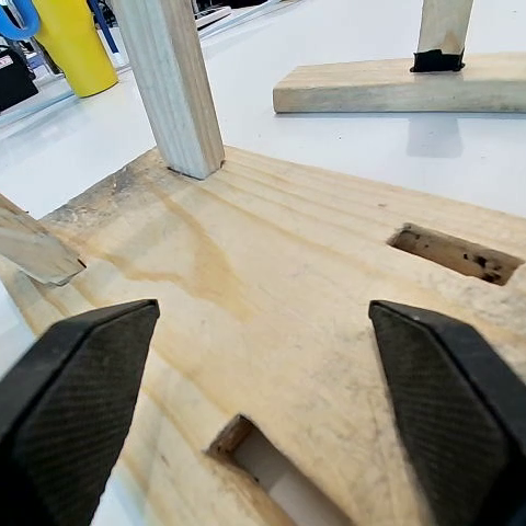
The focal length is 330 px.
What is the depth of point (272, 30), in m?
0.44
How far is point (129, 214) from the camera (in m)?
0.19
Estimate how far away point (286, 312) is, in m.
0.12
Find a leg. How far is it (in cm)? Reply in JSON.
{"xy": [169, 82], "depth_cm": 17.4}
